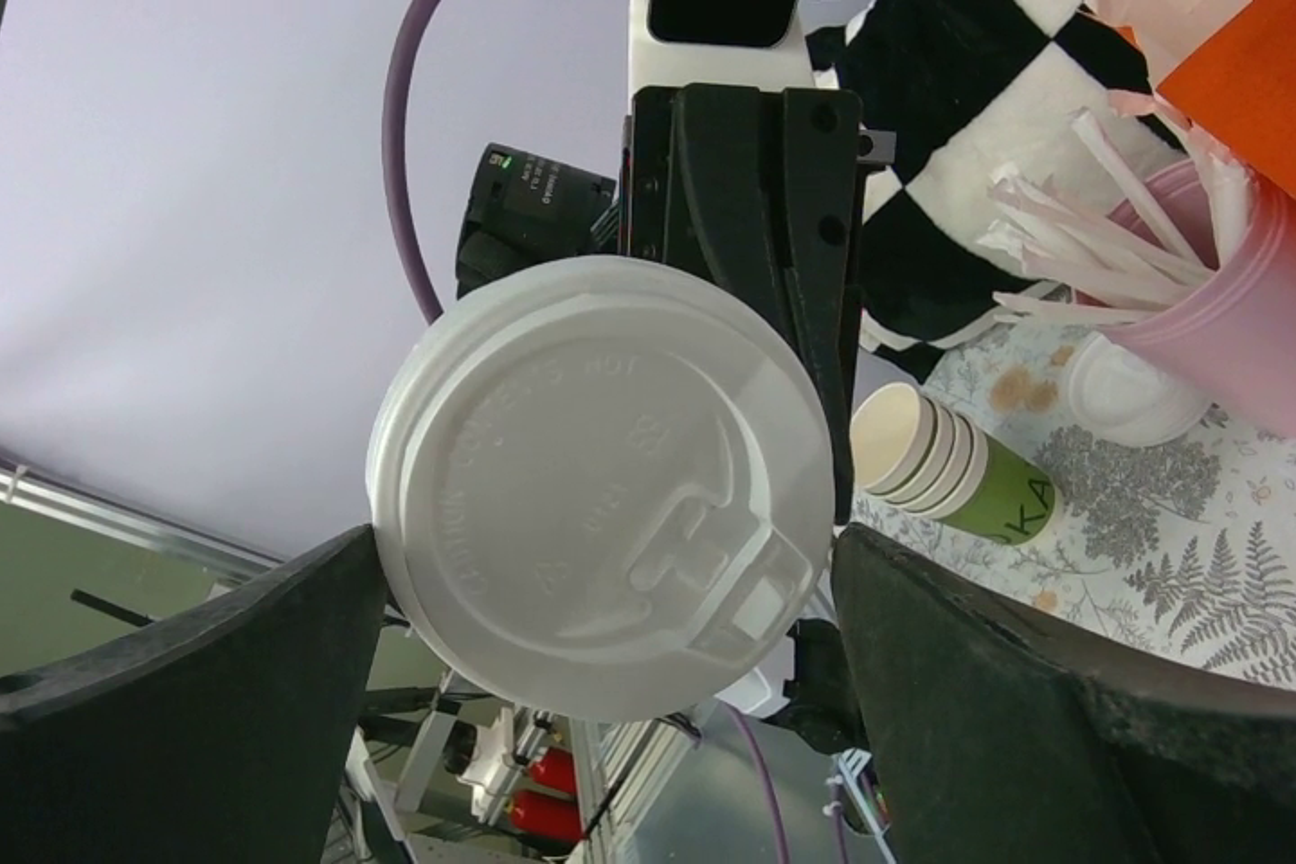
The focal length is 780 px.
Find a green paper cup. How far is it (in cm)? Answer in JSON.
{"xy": [1005, 504], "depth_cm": 58.5}
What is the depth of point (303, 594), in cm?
10.9
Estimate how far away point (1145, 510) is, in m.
0.54
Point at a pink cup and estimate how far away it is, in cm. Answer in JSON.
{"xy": [1264, 333], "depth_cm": 41.0}
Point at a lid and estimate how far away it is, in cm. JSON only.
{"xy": [602, 454], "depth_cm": 14.0}
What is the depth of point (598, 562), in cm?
14.7
